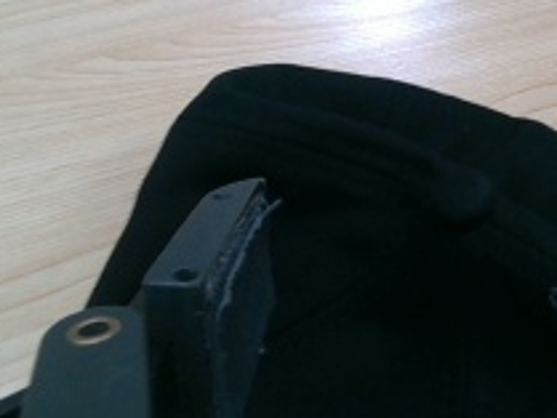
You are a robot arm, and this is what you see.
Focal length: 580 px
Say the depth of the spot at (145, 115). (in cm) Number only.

26.2

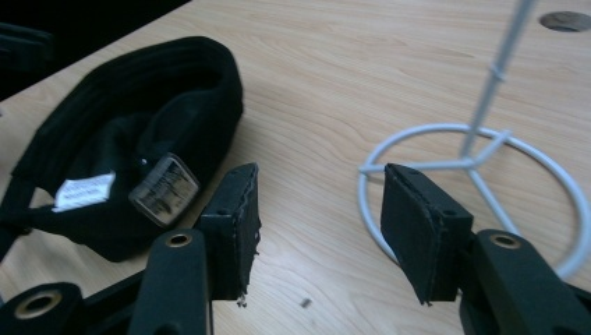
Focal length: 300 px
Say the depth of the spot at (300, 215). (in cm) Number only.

21.4

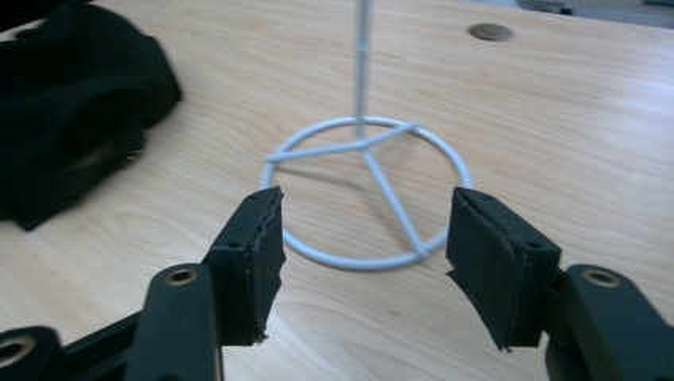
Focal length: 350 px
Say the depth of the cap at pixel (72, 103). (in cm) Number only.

22.6

